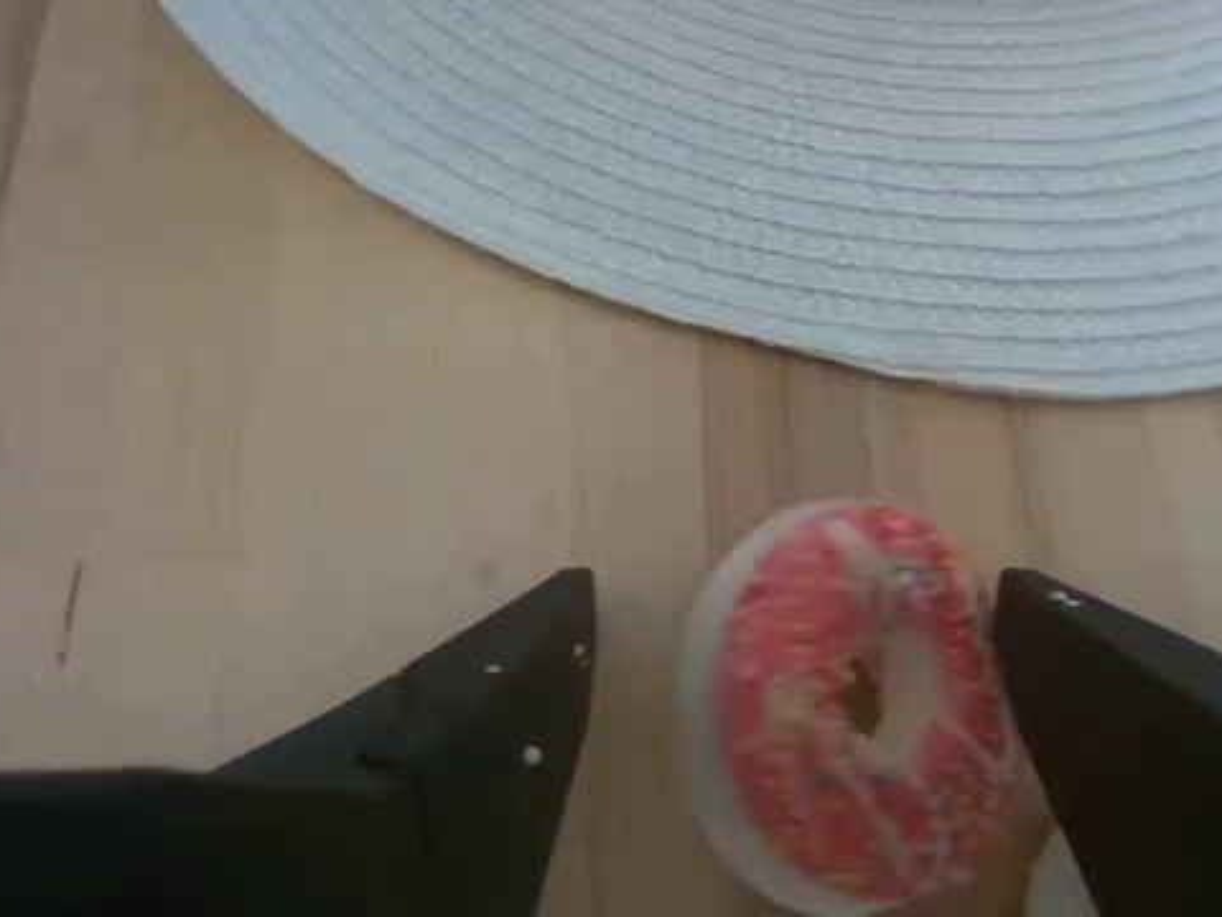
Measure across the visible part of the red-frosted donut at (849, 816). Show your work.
Physical size ≈ 4.0 cm
Opposite edges: (688, 745), (997, 670)
Size in the image = sqrt((997 - 688)^2 + (745 - 670)^2) = 318 px
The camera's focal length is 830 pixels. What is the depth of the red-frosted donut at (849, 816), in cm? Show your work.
Depth = focal length * physical size / size in the image = 830 * 4.0 / 318 = 10.4 cm
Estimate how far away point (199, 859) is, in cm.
3.6
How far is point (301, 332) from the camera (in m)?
0.131
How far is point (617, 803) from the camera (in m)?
0.111
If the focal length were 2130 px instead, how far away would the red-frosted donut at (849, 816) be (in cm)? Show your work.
Depth = focal length * physical size / size in the image = 2130 * 4.0 / 318 = 26.8 cm
